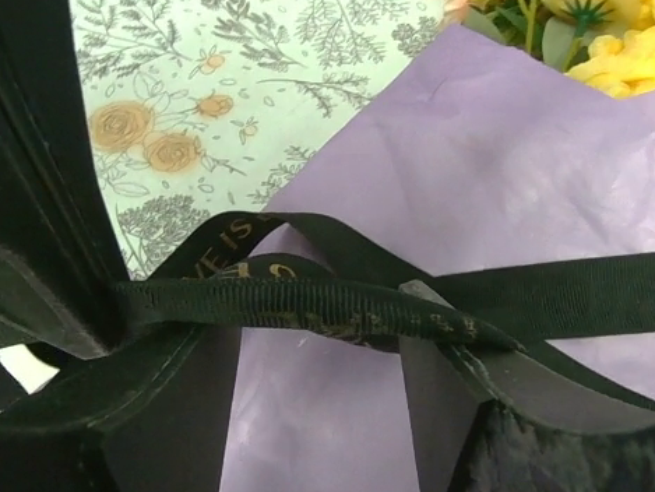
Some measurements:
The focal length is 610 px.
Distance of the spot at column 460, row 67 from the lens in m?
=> 0.250
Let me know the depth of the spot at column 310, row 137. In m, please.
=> 0.323
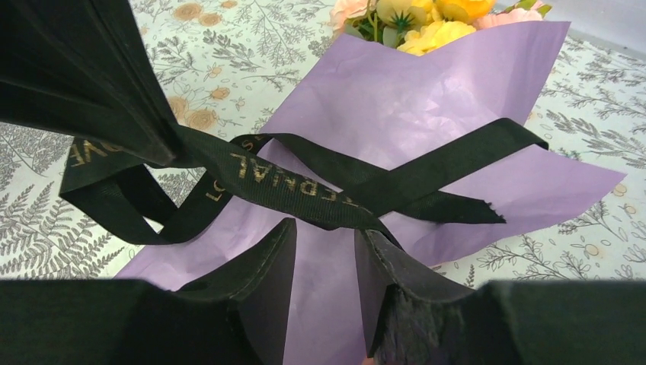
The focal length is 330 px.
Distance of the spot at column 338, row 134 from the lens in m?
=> 0.239
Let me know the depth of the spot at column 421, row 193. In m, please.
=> 0.205
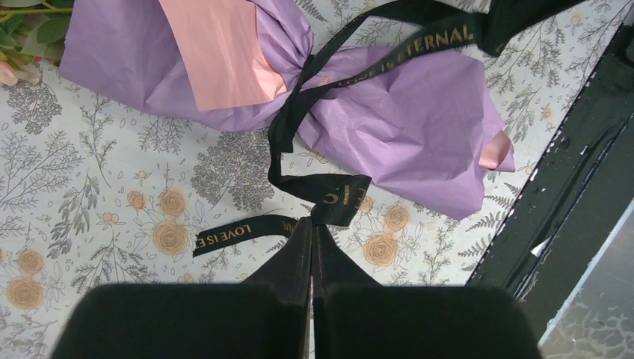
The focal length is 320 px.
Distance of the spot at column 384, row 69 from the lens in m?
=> 0.281
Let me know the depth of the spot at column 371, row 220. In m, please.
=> 0.362
